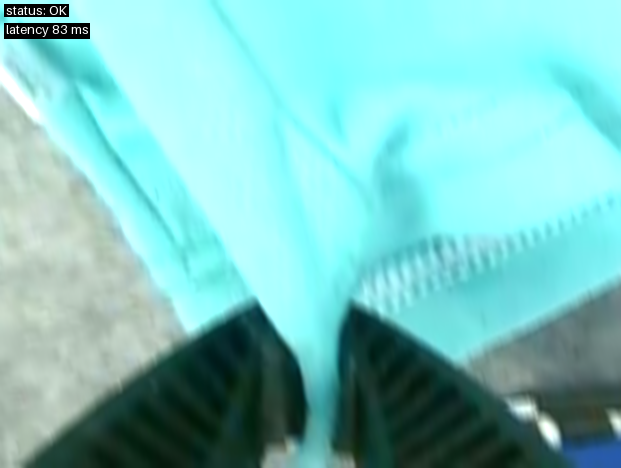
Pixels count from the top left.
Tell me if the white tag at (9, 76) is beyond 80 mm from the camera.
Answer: yes
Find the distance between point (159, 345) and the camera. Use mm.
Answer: approx. 196 mm
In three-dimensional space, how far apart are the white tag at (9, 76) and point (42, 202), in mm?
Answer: approx. 31 mm
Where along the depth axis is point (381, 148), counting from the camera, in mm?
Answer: approx. 154 mm
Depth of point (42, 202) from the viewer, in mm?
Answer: approx. 182 mm
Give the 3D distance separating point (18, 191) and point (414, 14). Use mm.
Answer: approx. 79 mm
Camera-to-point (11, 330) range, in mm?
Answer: approx. 194 mm
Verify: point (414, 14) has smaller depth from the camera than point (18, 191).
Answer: yes
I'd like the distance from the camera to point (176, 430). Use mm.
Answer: approx. 104 mm
